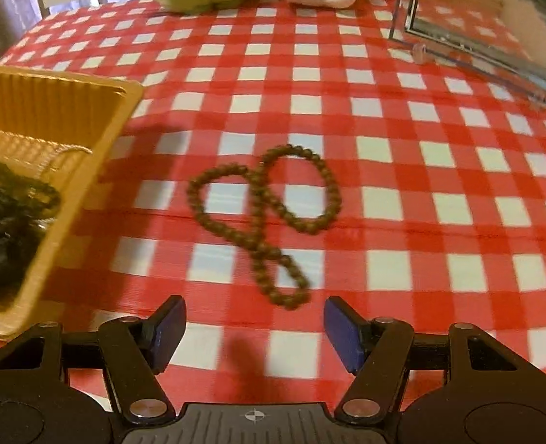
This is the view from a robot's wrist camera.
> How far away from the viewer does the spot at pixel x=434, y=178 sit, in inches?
It's roughly 10.2 in from the lens.
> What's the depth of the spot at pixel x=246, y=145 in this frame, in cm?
Somewhere near 28.6 cm.
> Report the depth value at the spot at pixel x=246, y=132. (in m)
Somewhere near 0.296 m.
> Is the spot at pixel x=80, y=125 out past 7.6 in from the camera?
Yes
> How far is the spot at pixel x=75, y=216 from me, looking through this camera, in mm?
That's 191 mm.
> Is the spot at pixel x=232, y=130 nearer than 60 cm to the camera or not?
Yes
